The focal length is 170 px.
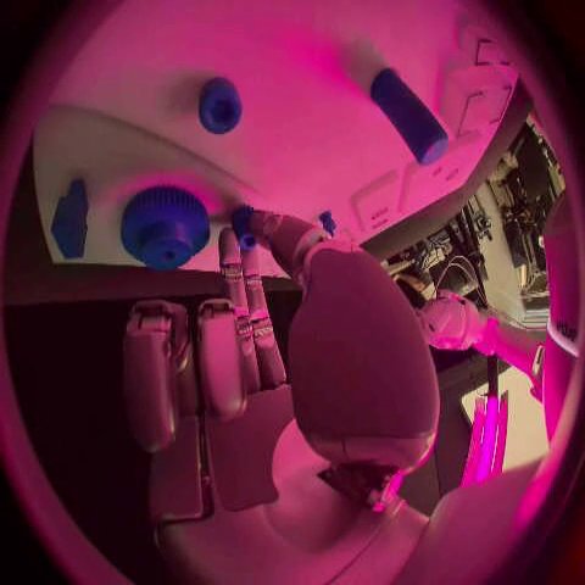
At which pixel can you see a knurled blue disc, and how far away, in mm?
[165, 227], 79 mm

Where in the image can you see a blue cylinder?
(410,113)

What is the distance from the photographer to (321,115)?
0.068 m

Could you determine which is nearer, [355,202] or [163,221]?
[163,221]

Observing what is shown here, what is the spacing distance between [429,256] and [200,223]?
4.992 ft

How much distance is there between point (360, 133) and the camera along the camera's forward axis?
0.082m

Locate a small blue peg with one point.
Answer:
(244, 224)

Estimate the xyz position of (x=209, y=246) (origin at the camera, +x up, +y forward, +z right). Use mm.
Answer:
(35, 145, -75)

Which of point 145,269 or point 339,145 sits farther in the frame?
point 145,269

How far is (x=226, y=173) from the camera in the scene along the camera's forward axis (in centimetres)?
8.3

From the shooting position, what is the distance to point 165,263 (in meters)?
0.098

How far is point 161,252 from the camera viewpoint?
87 millimetres

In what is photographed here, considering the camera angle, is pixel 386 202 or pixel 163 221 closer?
pixel 163 221

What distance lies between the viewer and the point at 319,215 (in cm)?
16.4

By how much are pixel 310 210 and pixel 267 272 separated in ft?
0.420

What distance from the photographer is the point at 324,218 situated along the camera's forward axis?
162 mm

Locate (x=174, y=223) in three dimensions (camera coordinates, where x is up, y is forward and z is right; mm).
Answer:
(34, 83, -69)

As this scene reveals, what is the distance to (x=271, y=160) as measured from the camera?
86mm

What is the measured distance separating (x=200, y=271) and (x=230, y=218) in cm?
9.2

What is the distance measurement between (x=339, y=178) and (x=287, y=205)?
0.048m
